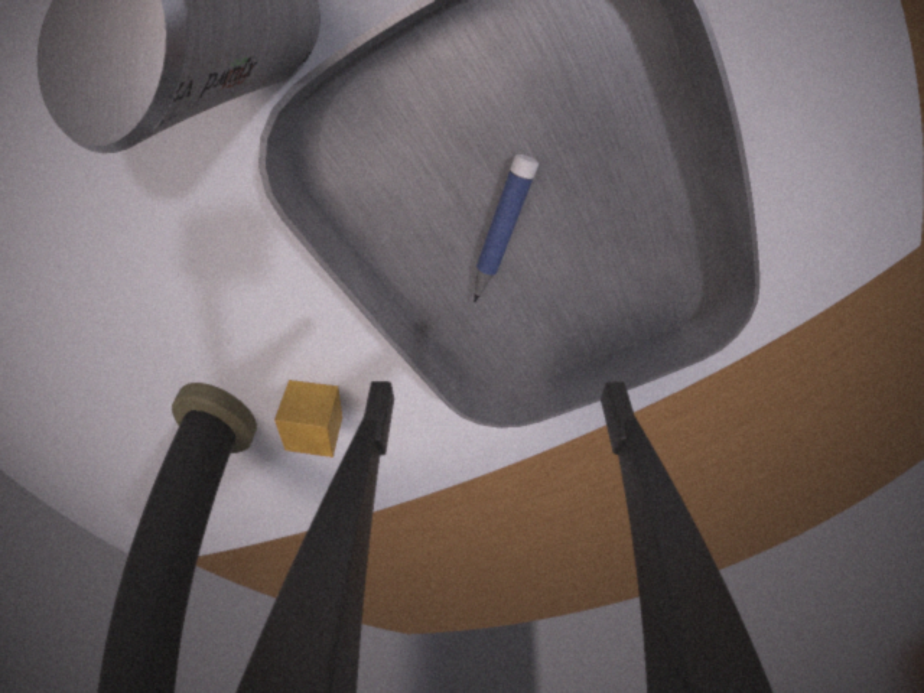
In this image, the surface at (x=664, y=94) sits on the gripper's right.
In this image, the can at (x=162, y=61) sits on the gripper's left.
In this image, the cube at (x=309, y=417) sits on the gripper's left.
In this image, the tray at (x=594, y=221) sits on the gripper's right.
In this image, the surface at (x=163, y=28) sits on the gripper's left.
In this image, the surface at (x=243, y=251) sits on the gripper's left.
